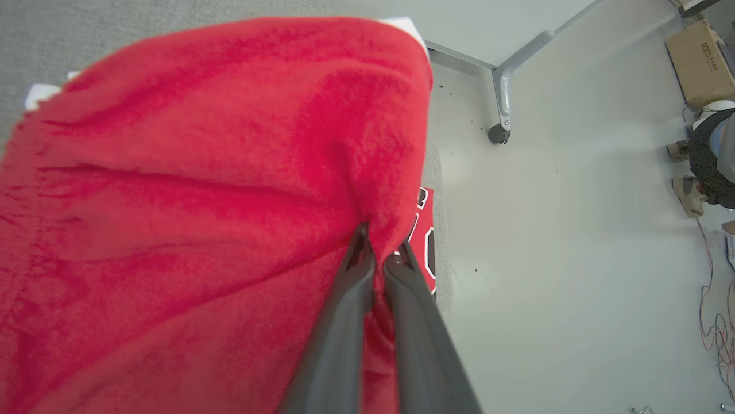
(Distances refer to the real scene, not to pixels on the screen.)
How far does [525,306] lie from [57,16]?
874 mm

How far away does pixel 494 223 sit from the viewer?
2.514ft

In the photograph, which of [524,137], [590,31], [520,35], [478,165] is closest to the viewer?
[520,35]

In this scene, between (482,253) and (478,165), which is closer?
(482,253)

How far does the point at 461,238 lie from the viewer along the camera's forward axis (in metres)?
0.706

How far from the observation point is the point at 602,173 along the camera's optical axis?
1047 millimetres

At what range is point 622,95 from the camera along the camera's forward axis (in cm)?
133.5

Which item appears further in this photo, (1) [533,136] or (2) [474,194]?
(1) [533,136]

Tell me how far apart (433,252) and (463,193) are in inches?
23.07

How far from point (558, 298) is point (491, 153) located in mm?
443

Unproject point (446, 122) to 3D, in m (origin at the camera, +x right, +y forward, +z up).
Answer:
(0.223, 0.784, 0.230)

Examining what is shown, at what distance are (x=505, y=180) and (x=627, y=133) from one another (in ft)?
2.905

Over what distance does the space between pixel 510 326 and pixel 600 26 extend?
182.3 cm

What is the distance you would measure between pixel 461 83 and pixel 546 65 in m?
0.557

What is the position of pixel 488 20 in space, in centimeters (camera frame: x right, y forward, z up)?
(27.6, 62.7, 41.9)

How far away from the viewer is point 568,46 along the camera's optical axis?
1.280 metres

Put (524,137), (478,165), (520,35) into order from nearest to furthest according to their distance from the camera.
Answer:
(520,35) < (478,165) < (524,137)

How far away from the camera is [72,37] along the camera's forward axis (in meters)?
0.149

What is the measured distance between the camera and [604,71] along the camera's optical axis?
4.369ft

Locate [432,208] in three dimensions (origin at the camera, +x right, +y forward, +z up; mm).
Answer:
(53, 226, -2)

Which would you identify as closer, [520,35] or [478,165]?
[520,35]

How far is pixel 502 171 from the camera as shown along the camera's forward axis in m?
0.852

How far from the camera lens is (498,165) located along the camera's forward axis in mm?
851
